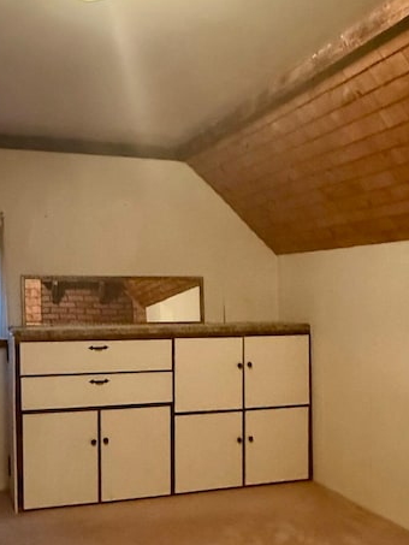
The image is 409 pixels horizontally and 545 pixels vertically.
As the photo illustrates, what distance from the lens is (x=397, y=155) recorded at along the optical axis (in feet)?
10.1

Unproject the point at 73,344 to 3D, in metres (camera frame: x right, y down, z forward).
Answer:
(-0.75, 0.42, 3.79)

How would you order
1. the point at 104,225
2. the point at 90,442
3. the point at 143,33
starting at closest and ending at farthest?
1. the point at 143,33
2. the point at 90,442
3. the point at 104,225

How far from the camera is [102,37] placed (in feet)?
8.96

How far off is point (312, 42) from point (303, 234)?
5.56 feet

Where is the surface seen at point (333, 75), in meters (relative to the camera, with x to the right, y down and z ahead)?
(0.55, -0.83, 2.95)

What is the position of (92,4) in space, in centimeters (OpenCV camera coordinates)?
(-40, -94, 243)

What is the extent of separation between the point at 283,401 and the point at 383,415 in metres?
0.78

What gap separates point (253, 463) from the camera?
164 inches

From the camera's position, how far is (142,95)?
11.4 feet

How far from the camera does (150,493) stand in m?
3.91

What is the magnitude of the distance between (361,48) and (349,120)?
48 centimetres

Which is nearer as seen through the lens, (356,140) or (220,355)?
(356,140)

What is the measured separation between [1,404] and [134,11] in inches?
105

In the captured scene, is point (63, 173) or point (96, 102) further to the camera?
point (63, 173)

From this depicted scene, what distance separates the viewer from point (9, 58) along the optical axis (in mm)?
2922

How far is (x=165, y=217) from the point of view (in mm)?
4635

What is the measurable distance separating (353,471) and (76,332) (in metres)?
1.84

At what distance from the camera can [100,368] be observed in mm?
3848

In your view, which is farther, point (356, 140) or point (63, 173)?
point (63, 173)

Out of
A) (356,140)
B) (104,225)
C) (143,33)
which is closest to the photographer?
(143,33)

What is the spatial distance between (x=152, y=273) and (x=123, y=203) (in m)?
0.51

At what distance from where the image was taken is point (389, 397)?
3606 millimetres
